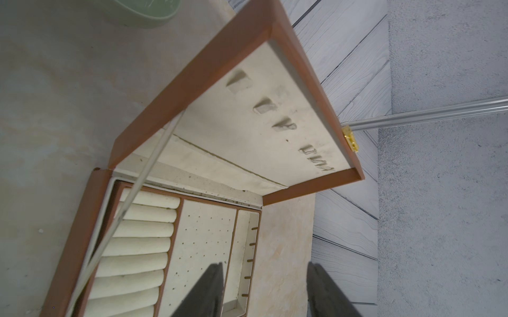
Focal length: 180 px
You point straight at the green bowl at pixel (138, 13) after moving 0.11 metres left and 0.13 metres up.
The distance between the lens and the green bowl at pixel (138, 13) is 0.16 metres.
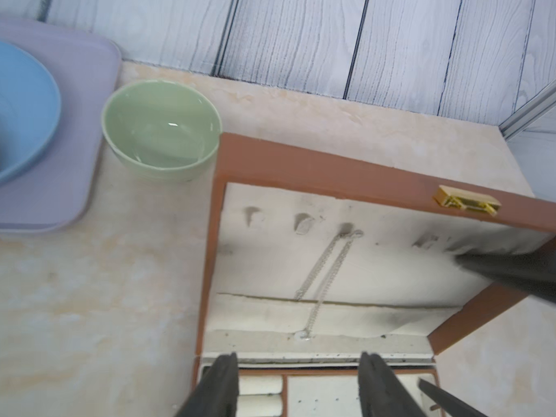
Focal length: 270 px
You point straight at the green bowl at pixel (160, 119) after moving 0.15 metres left and 0.03 metres up.
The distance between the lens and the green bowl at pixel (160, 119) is 0.32 metres.
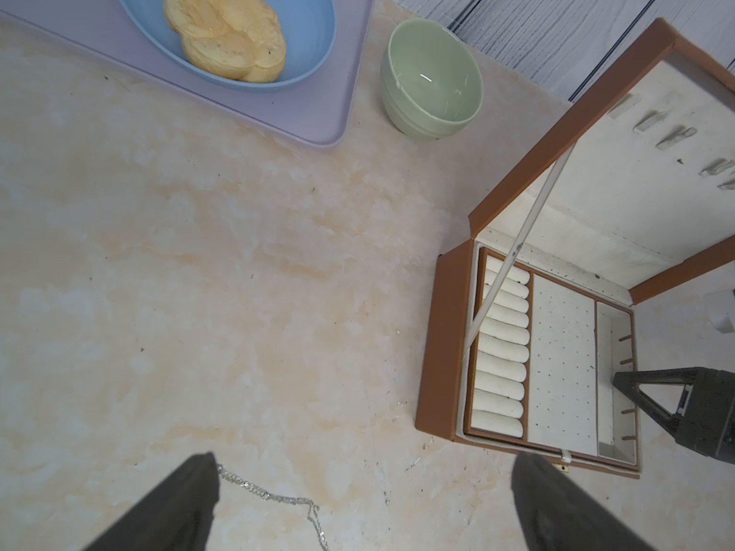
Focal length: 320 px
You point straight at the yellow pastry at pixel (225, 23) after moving 0.11 metres left and 0.15 metres up.
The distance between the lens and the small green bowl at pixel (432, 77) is 0.37 metres.
